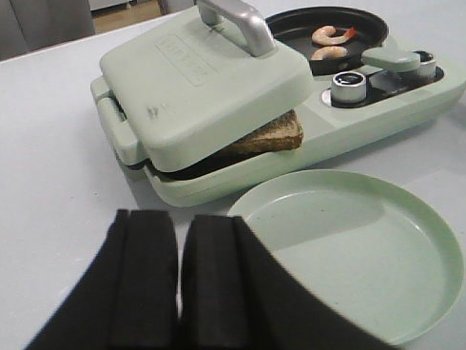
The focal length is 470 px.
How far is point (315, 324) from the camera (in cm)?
7.1
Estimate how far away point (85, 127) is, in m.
0.629
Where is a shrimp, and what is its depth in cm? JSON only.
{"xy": [321, 35], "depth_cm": 60.0}
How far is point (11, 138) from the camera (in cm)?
63.5
